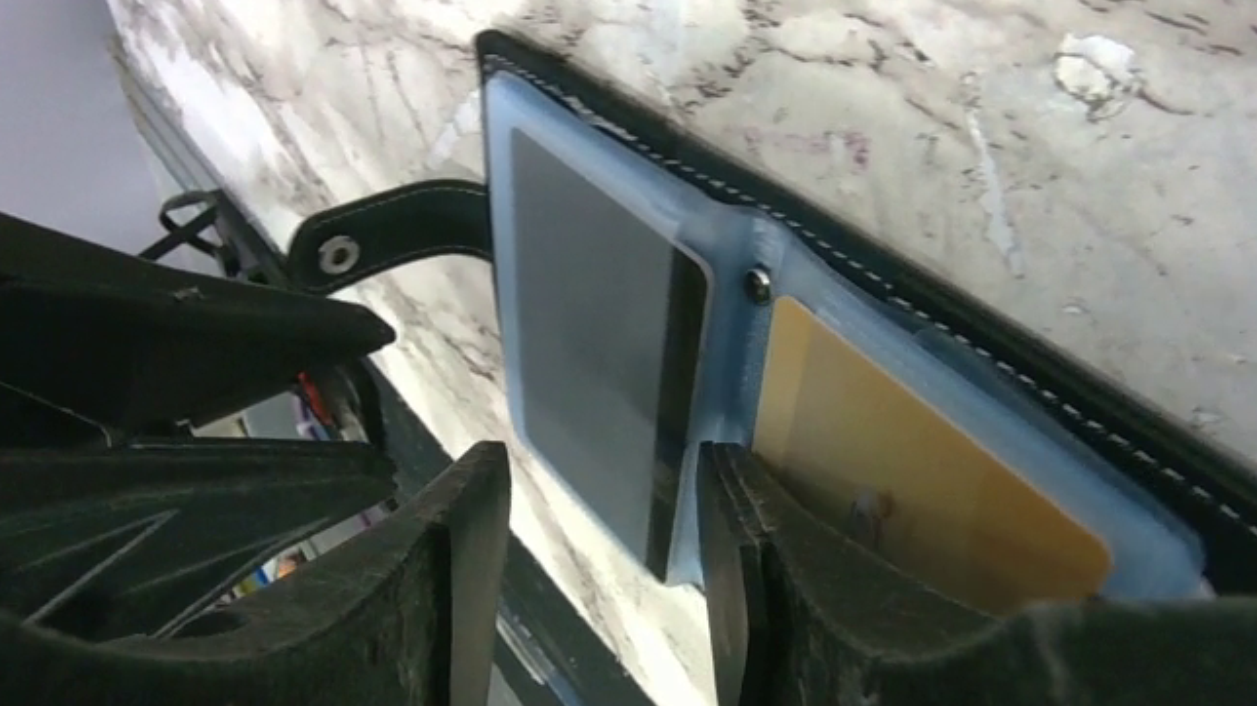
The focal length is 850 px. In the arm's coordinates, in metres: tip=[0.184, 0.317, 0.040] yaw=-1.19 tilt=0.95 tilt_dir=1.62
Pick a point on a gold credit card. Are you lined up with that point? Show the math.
Gold credit card: pixel (889, 472)
Spot straight below the gripper: (660, 429)
Offset right in the image: about 0.047 m
Offset up in the image: about 0.022 m (measured parallel to the ground, though from here the point appears below the landing spot)
Image right, in the arm's axes = (cos(yaw), sin(yaw)) = (cos(-1.19), sin(-1.19)) = (0.372, -0.928)
Image up, in the arm's axes = (-sin(yaw), cos(yaw)) = (0.928, 0.372)
Move = offset right * image right + offset up * image up = 0.047 * (0.372, -0.928) + 0.022 * (0.928, 0.372) = (0.038, -0.035) m
New position = tip + move = (0.184, 0.317) + (0.038, -0.035) = (0.222, 0.282) m
Distance to move = sqrt(0.038^2 + (-0.035)^2) = 0.052 m
Lined up (within 0.02 m)? 0.052 >= 0.02, so no
